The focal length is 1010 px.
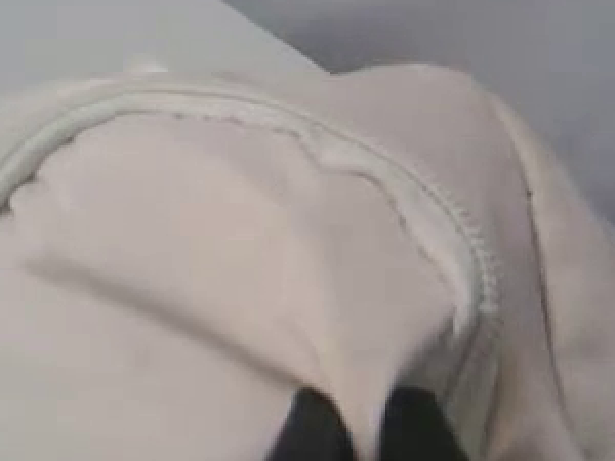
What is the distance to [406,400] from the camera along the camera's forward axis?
110 mm

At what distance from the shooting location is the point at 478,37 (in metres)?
0.69

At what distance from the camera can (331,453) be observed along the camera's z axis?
0.10 metres

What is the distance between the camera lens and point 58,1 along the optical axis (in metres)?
0.49

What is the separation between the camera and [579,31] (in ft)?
2.27

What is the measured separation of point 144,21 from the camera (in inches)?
21.06
